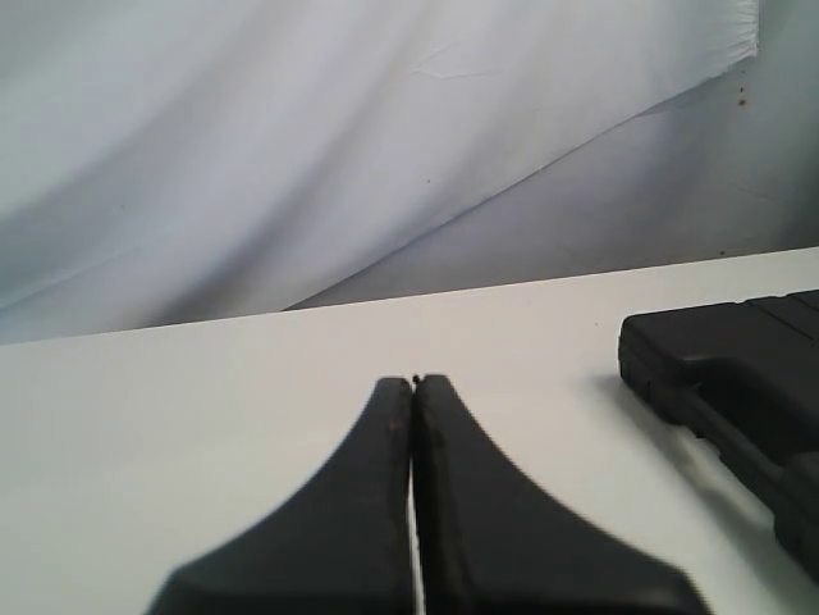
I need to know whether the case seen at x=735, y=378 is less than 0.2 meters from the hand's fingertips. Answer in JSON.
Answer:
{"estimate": false}
